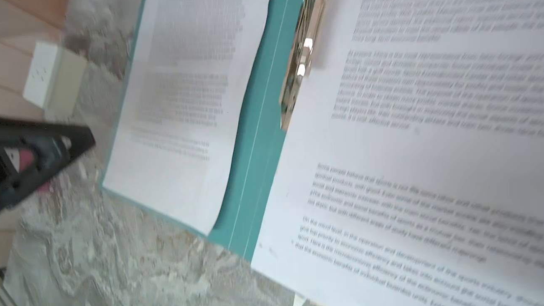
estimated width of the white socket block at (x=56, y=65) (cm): 8.0
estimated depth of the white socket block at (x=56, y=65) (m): 0.400
